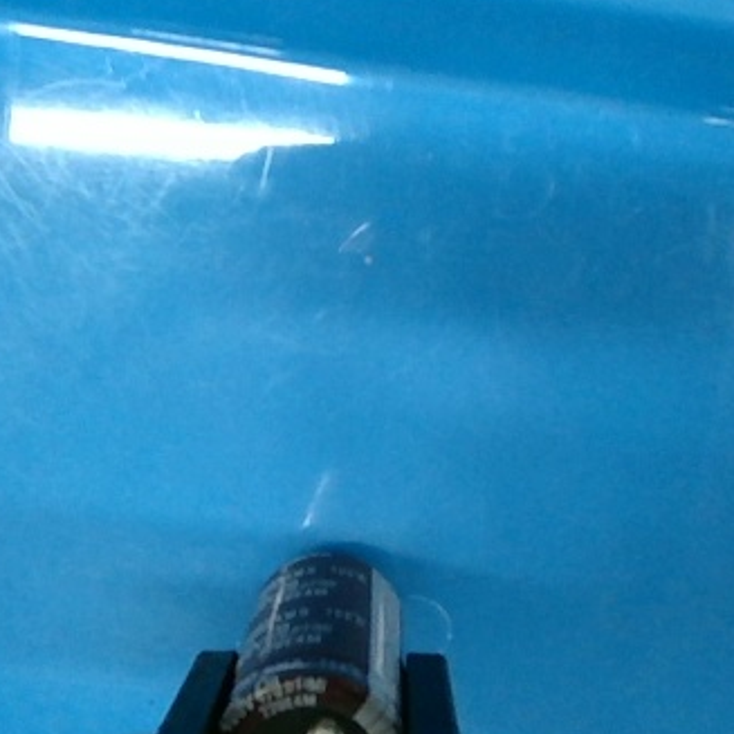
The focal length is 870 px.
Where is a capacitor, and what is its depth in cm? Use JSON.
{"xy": [313, 694], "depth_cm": 12.8}
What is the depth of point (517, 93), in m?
0.153
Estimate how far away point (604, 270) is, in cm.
16.1
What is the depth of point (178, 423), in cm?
17.2
